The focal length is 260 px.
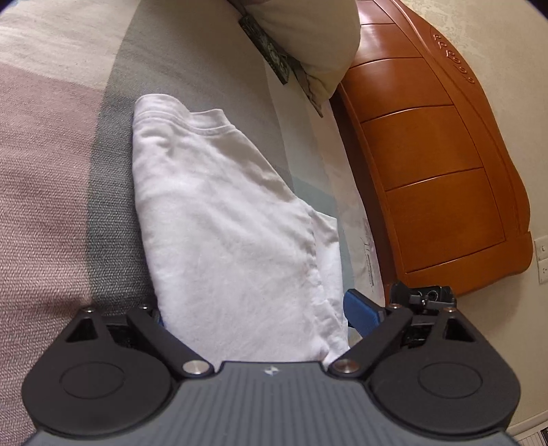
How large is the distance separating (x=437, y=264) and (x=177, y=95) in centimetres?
73.8

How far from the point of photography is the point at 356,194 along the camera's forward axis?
2.157 feet

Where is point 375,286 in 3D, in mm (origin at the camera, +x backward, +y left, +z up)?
(-563, -248, -132)

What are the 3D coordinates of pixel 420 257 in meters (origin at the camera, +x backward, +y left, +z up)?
(-0.639, -0.428, -0.074)

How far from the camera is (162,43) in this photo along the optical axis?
15.7 cm

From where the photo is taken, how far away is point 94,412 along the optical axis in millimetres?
35

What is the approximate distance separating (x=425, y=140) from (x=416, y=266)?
39.4 centimetres

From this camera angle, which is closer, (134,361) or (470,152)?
(134,361)

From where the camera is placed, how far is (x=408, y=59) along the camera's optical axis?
0.713 meters

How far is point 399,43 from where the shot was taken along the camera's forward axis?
2.403 ft

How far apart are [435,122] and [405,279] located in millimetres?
520

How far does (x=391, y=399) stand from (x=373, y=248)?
2.200 ft

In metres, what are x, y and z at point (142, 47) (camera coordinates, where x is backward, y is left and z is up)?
(-0.138, 0.097, 0.140)

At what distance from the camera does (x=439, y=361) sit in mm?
53

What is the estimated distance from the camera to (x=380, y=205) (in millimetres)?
693

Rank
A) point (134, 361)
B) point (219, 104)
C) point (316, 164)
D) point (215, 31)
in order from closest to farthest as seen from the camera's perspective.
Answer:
1. point (134, 361)
2. point (219, 104)
3. point (215, 31)
4. point (316, 164)

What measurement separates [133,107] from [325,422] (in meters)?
0.171

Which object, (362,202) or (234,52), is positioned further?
(362,202)

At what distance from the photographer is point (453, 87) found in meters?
0.655

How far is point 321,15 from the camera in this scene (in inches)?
14.26

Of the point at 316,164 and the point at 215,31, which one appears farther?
the point at 316,164

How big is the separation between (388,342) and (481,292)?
81.9 centimetres

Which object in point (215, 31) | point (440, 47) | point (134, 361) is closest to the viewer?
point (134, 361)
